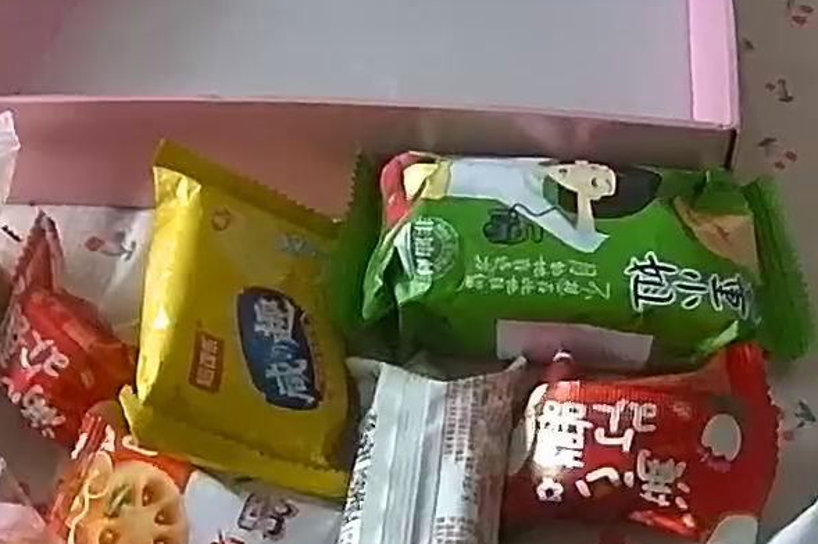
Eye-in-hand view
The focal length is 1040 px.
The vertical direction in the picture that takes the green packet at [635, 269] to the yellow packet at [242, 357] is down.
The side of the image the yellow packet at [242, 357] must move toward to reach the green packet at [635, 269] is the right.
